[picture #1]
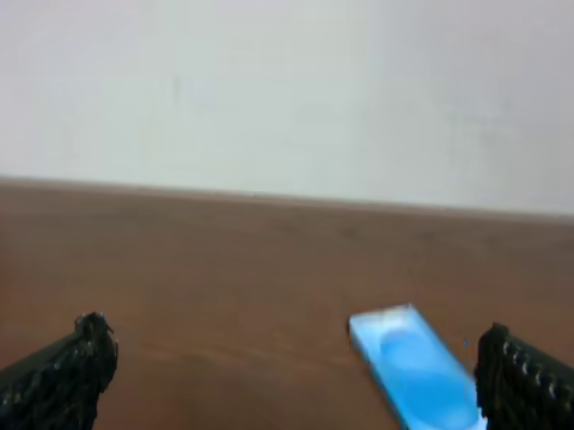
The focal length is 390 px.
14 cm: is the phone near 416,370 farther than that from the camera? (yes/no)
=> yes
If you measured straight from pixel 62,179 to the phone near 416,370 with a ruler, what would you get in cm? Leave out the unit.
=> 60.4
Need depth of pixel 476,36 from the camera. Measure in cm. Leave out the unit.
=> 52.1
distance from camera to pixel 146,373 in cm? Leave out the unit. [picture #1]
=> 31.2
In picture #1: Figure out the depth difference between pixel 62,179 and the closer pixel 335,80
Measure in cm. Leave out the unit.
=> 8.8
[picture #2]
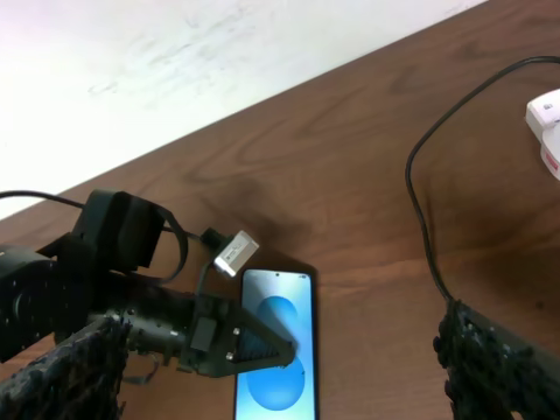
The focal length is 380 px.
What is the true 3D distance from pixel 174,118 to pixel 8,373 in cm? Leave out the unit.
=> 47.2
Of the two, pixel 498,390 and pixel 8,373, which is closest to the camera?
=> pixel 498,390
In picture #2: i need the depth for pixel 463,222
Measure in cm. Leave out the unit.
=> 37.2
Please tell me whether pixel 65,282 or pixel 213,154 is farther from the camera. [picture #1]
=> pixel 213,154
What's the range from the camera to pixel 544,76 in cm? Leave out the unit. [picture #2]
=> 41.4
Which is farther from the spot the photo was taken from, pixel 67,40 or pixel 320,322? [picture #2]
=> pixel 67,40
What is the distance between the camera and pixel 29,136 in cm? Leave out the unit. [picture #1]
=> 61.1
